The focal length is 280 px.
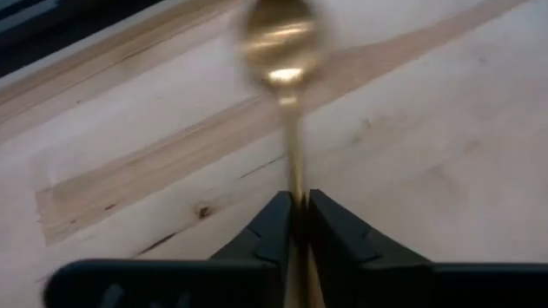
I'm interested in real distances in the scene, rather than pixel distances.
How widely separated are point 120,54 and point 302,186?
0.10 meters

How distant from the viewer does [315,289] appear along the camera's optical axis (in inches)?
3.47

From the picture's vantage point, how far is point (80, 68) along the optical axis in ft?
0.40

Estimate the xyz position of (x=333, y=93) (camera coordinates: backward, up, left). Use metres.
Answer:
(-0.104, 0.022, -0.022)

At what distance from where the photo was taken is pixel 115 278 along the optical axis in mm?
34

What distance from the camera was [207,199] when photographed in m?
0.10

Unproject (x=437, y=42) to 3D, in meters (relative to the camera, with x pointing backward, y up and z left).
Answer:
(-0.106, 0.043, -0.063)

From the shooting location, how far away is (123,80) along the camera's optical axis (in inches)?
4.69

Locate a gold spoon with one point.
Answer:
[280, 36]

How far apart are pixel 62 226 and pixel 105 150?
3.2cm

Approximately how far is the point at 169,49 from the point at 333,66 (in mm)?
67

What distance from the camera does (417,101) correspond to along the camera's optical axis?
101 mm

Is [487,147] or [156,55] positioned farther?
[156,55]

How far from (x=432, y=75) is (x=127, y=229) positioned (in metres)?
0.13

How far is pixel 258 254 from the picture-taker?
6.0 centimetres

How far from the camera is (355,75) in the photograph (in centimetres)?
10.5

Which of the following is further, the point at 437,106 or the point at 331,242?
the point at 437,106

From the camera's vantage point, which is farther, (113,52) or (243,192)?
(113,52)
